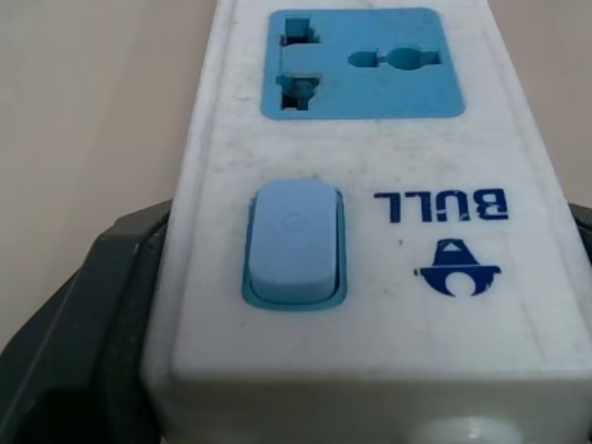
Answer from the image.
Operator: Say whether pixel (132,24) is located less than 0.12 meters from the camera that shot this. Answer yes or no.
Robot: No.
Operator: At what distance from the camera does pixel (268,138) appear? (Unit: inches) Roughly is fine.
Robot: ~3 inches.
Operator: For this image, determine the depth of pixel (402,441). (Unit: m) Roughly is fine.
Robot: ~0.07 meters.
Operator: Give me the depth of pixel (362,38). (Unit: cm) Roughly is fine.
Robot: ~10 centimeters.
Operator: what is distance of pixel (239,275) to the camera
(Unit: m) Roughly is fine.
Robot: ~0.07 meters.
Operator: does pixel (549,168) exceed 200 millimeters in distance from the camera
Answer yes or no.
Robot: No.
